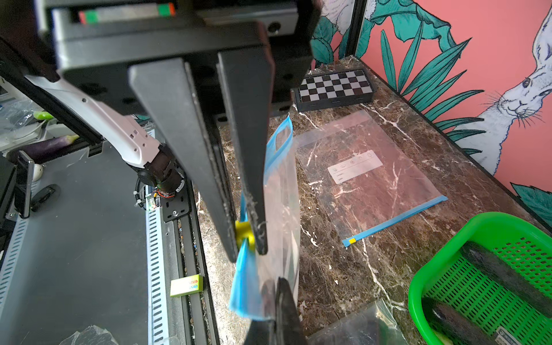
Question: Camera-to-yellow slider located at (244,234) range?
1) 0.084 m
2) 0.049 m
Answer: 1

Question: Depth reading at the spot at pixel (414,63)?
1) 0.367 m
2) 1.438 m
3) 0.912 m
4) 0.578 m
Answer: 4

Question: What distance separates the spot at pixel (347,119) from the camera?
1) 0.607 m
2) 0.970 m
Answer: 1

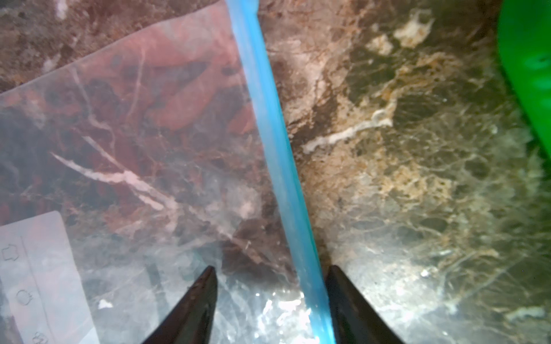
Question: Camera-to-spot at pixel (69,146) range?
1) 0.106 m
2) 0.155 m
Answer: 1

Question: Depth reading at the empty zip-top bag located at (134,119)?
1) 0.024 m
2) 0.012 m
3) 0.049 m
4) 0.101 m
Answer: 4

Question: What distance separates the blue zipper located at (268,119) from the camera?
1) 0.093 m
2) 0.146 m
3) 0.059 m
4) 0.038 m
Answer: 1

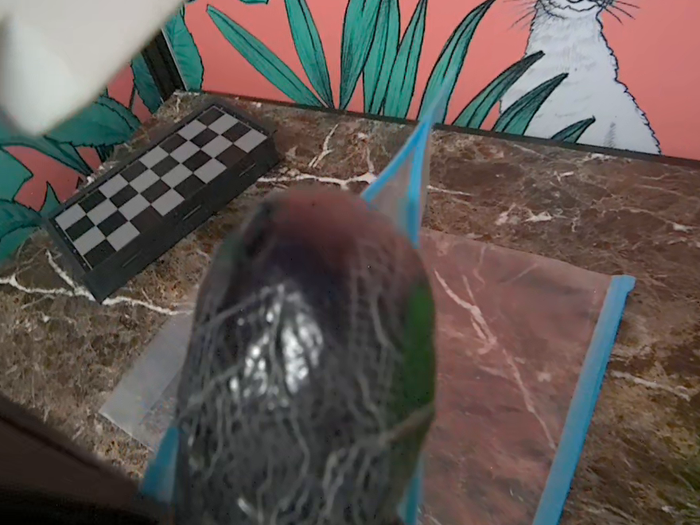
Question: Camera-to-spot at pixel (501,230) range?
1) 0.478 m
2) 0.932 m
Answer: 1

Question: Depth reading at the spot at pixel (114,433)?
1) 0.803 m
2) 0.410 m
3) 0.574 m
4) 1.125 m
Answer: 2

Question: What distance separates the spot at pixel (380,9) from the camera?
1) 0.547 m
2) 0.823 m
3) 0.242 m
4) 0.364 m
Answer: 1

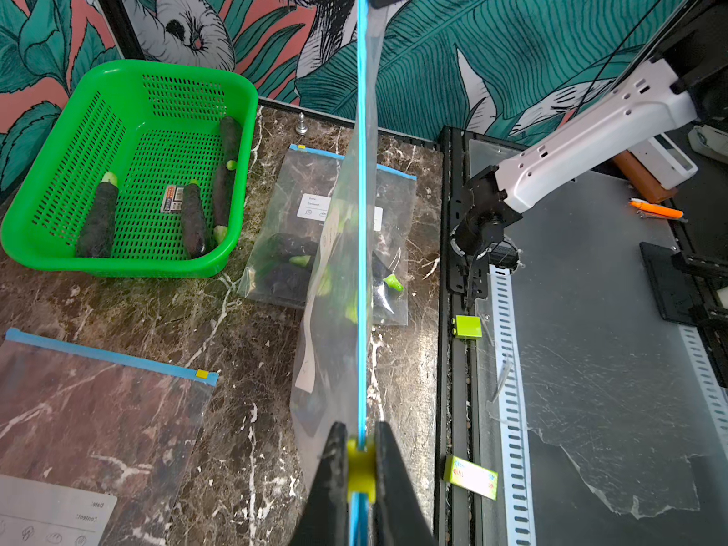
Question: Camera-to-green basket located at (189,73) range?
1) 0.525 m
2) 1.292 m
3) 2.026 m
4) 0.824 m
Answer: 1

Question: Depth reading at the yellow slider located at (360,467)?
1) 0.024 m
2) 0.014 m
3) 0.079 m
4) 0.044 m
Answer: 3

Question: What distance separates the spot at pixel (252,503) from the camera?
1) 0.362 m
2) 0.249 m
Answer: 1

